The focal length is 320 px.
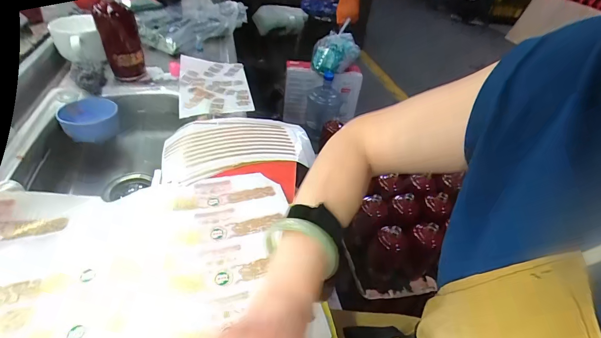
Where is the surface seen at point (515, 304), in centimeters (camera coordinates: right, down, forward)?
(13.0, 8.2, 19.2)

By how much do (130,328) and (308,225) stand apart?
227 millimetres

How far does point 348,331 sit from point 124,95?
689 millimetres

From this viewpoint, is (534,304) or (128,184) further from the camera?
(128,184)

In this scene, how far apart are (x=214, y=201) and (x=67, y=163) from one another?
1.398ft

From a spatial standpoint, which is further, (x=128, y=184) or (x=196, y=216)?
(x=128, y=184)

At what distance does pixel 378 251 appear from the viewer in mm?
798

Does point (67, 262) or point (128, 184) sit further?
point (128, 184)

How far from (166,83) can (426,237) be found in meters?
0.761

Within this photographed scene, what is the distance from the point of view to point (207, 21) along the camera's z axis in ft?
3.320

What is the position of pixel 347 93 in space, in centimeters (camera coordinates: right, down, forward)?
(29.9, -48.4, 203.0)

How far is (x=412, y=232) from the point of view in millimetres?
844

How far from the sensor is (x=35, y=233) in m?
0.426

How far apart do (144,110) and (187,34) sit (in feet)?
1.142

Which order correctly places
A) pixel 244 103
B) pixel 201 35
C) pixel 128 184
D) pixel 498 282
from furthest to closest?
pixel 201 35
pixel 244 103
pixel 128 184
pixel 498 282

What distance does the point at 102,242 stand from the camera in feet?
1.343

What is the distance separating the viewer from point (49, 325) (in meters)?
0.335

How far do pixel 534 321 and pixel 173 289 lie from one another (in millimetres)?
346

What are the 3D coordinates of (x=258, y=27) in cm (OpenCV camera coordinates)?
(-31.1, -104.6, 235.4)

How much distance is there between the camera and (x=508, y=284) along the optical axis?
204mm

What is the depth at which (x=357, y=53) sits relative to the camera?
2261mm

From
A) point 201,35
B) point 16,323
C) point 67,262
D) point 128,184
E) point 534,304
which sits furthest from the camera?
point 201,35

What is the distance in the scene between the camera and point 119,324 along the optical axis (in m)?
0.342
